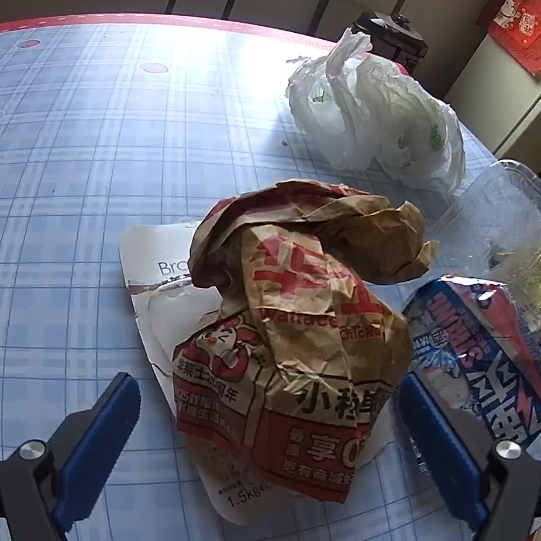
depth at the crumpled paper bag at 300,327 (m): 0.12
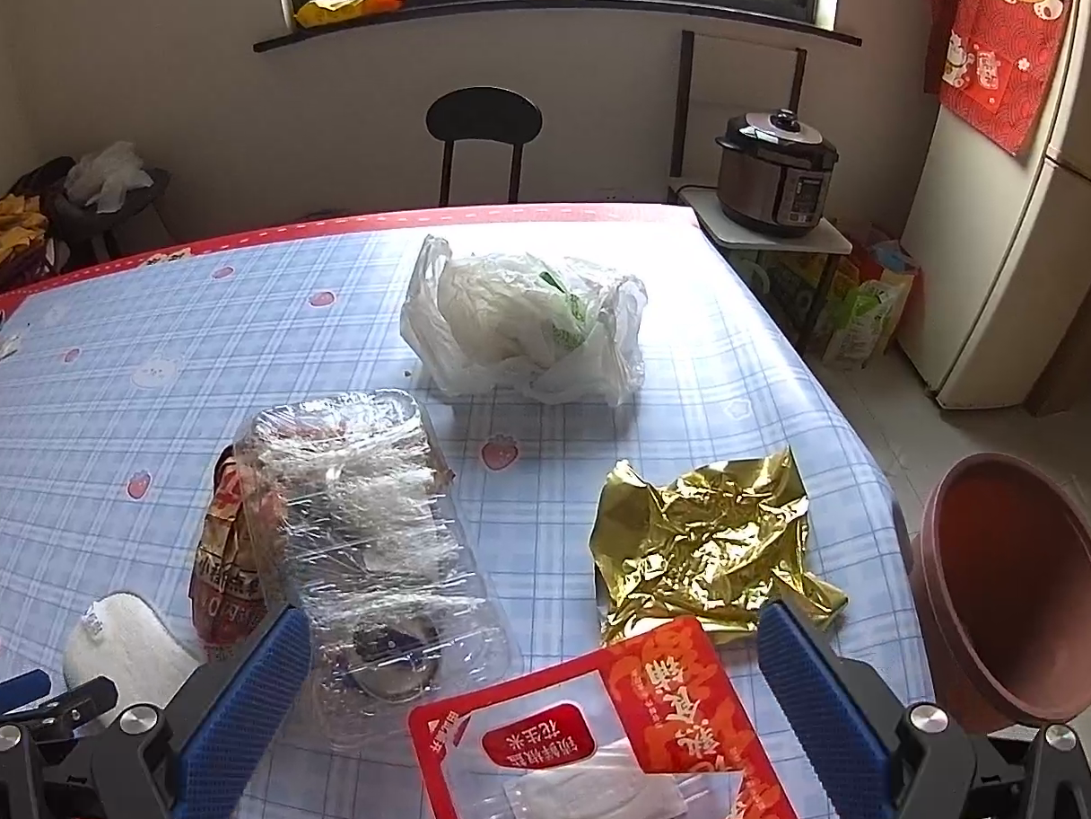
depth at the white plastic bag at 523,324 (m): 0.37
